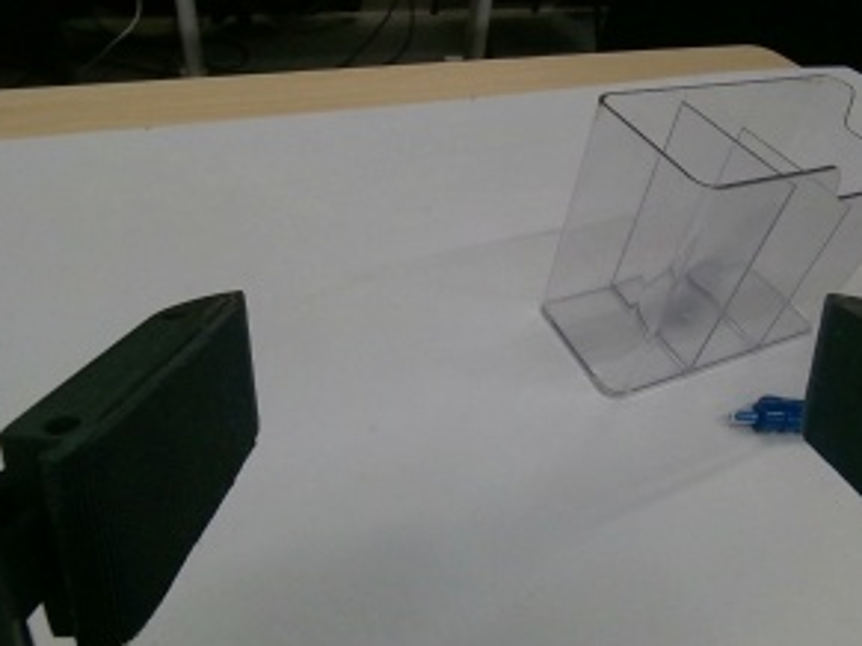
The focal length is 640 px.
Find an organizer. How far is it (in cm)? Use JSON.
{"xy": [739, 200], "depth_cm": 19.9}
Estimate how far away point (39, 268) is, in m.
0.265
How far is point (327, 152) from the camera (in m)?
0.359
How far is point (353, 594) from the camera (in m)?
0.190
